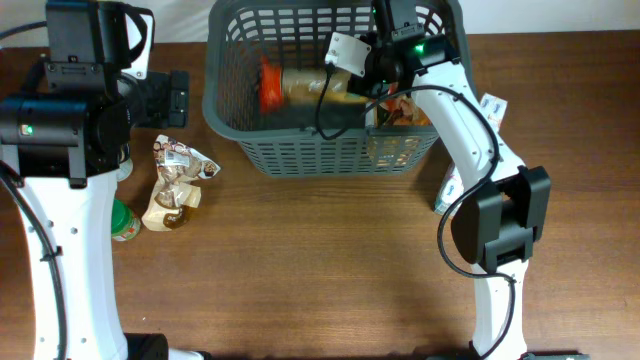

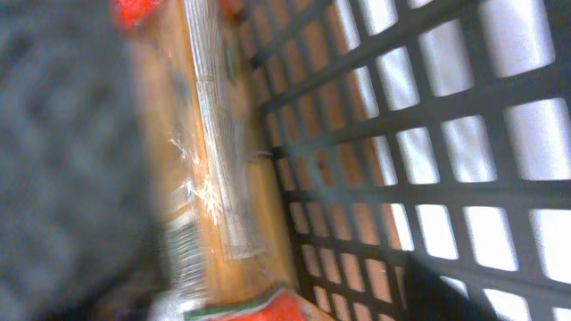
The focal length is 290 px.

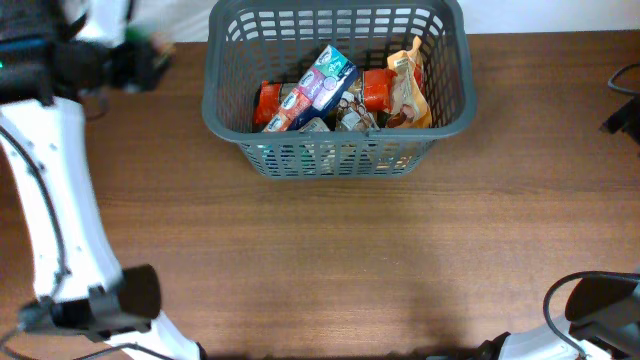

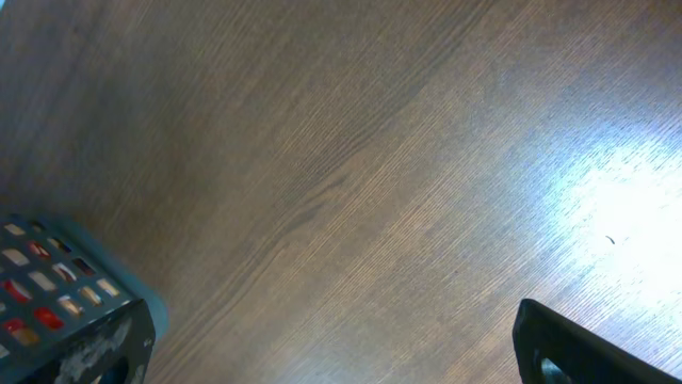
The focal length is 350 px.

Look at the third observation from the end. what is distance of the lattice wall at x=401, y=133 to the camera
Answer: Depth: 14 cm.
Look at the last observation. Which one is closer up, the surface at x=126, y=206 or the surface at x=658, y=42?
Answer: It looks like the surface at x=658, y=42 is nearer.
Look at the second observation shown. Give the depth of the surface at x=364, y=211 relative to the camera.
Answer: The surface at x=364, y=211 sits about 17 cm away.
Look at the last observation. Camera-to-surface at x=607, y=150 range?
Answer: About 31 cm.
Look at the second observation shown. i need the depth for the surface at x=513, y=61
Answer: 10 cm from the camera.
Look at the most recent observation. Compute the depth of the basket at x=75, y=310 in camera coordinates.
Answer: Roughly 32 cm from the viewpoint.
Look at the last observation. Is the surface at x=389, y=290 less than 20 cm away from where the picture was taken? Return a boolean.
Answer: false
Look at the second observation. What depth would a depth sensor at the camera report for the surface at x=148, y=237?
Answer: Looks like 21 cm.
